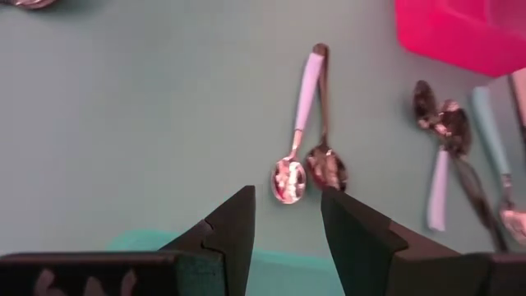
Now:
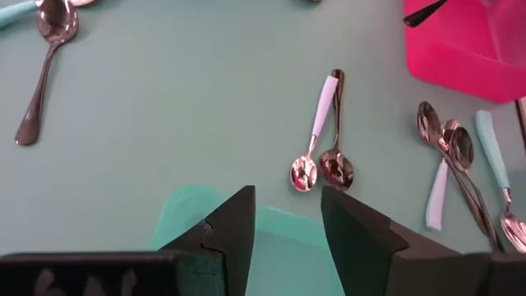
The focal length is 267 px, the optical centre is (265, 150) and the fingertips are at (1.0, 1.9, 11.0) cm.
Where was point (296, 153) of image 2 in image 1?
[278, 154]
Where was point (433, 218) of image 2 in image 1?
[435, 217]
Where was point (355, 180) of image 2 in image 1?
[350, 181]
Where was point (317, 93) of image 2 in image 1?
[299, 76]
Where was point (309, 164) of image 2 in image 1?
[294, 166]
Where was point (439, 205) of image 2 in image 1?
[440, 200]
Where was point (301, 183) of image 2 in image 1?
[286, 193]
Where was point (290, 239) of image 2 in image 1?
[278, 264]
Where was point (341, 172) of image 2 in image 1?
[334, 172]
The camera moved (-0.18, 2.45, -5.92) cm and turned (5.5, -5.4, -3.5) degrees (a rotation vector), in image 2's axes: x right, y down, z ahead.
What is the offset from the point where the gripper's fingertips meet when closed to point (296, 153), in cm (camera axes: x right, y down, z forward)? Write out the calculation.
Match in image 1: (278, 154)
Lens distortion: small
Corrected for the turn = (278, 154) rotated by (-5.5, 5.4, 3.5) degrees = (303, 181)
Shift in y = 181 - 153 = 28 px
Pixels from centre = 181 - 150 = 31 px
Depth = (focal length * move down - pixels from centre * move ahead) / shift = (267 * 2.45 - 31 * (-5.92)) / 28 = (654.15 - (-183.52)) / 28 = 837.67 / 28 = 29.9 cm
Right of the camera = (x - centre x) * depth / focal length = (296 - 265) * 29.9 / 267 = 3.5 cm
Down from the camera = (y - centre y) * depth / focal length = (153 - 150) * 29.9 / 267 = 0.3 cm
From the fingertips = (right, down, depth) - fingertips = (3.5, 0.3, 29.9) - (1.0, 1.9, 11.0) = (2.5, -1.6, 18.9) cm
Between the fingers? no
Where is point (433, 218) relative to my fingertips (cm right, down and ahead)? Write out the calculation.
Match in image 1: (435, 217)
Lens distortion: small
Corrected for the turn = (435, 217) rotated by (-5.5, 5.4, 3.5) degrees = (473, 263)
Shift in y = 263 - 218 = 45 px
Pixels from centre = 263 - 150 = 113 px
Depth = (focal length * move down - pixels from centre * move ahead) / shift = (267 * 2.45 - 113 * (-5.92)) / 45 = (654.15 - (-668.96)) / 45 = 1323.11 / 45 = 29.4 cm
Right of the camera ≈ 18.8 cm
Down from the camera ≈ 7.5 cm
From the fingertips = (right, down, depth) - fingertips = (18.8, 7.5, 29.4) - (1.0, 1.9, 11.0) = (17.8, 5.6, 18.4) cm
Between the fingers? no
